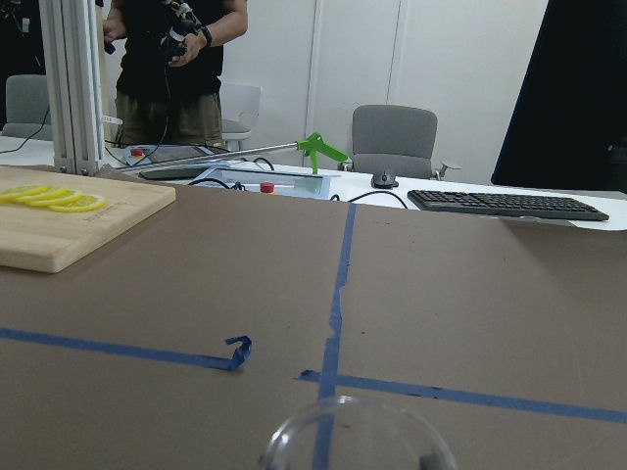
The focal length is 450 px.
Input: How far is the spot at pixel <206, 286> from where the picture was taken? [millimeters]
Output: 384 mm
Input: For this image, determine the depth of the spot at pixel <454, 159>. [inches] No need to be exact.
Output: 99 in
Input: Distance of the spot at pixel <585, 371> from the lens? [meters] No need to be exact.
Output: 0.31 m
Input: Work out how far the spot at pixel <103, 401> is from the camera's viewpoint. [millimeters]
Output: 249 mm
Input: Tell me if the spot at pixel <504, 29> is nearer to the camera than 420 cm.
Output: yes
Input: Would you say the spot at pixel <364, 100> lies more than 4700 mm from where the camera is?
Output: no
